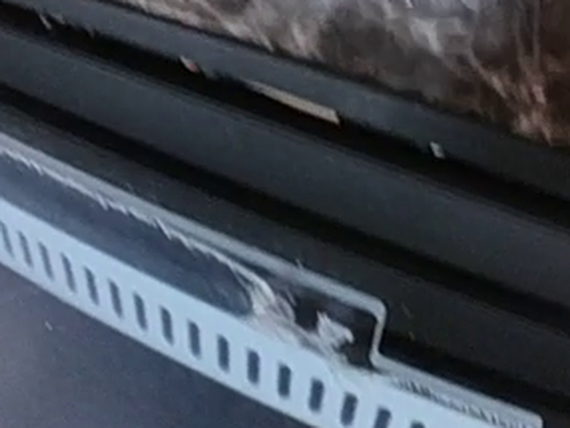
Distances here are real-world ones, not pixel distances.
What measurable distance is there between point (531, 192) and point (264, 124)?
0.206ft

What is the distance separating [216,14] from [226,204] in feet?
0.167

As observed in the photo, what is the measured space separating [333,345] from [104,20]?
0.342ft

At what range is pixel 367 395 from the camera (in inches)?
7.70

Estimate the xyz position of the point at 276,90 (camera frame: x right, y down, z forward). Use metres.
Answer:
(-0.002, -0.028, 0.153)

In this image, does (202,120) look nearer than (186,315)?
Yes

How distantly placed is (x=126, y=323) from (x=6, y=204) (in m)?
0.061

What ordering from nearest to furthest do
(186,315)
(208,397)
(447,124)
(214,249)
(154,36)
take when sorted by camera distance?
(447,124) < (154,36) < (214,249) < (186,315) < (208,397)

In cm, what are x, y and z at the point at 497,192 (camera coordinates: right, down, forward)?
(4.4, -0.4, 13.8)

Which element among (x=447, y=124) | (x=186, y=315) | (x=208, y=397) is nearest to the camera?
(x=447, y=124)

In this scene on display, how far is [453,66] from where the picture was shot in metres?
0.127

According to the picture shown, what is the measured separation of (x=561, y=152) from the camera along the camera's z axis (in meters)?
0.125

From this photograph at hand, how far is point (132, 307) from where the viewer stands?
9.05 inches

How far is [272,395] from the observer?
0.721 ft

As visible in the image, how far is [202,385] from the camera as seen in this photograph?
9.39 inches

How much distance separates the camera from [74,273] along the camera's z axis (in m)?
0.237

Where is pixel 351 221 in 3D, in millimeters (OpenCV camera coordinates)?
(16, 2, 164)

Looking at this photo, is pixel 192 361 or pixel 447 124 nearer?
pixel 447 124

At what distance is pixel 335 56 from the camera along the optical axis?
0.138 metres

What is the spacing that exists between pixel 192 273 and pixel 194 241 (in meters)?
0.014

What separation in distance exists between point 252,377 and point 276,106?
10.0 centimetres

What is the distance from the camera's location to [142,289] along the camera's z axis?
22.0 centimetres

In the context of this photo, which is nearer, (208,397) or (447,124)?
(447,124)
